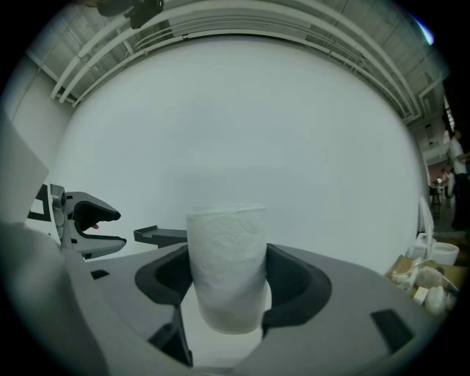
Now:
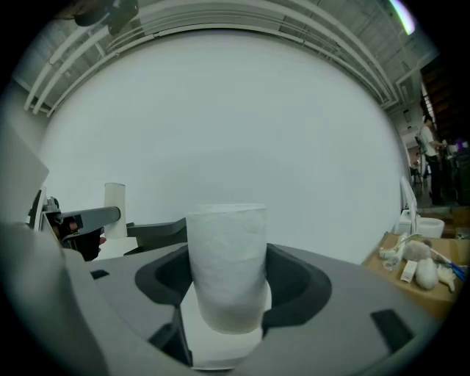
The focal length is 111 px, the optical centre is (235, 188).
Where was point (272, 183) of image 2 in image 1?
[305, 199]
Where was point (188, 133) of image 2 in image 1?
[223, 139]
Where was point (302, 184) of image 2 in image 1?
[332, 203]
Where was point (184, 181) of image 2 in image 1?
[217, 189]
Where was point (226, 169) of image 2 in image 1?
[261, 181]
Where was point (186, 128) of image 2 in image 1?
[222, 133]
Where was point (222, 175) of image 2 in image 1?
[256, 187]
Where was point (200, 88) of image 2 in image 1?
[235, 94]
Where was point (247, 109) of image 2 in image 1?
[283, 120]
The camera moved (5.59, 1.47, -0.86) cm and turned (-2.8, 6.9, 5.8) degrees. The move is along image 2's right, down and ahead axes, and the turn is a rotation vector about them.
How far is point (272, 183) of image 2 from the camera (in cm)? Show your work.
Same point in image 1: (305, 199)
Lens distortion: too large to triangulate
Estimated depth ~ 31.2 cm
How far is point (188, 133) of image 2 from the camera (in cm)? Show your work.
Same point in image 1: (223, 139)
Lens distortion: too large to triangulate
Estimated depth ~ 29.7 cm
